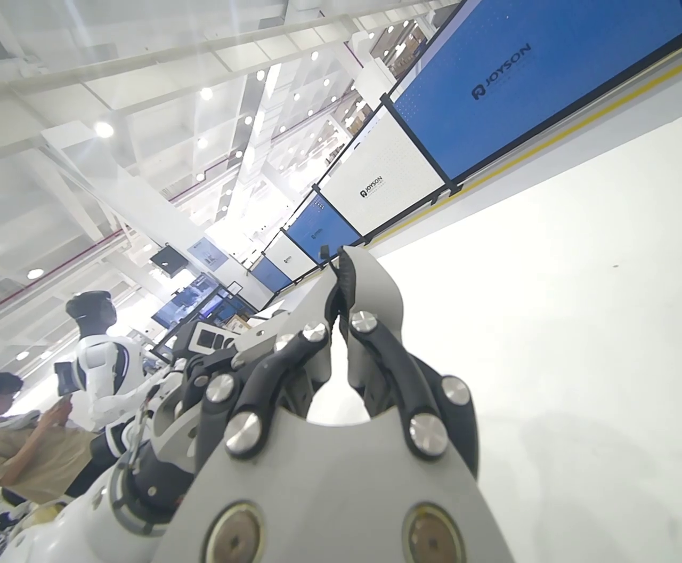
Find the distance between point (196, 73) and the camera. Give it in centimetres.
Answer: approximately 574.1 cm
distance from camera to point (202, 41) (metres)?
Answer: approximately 5.918 m
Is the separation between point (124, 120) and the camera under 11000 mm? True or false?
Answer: true
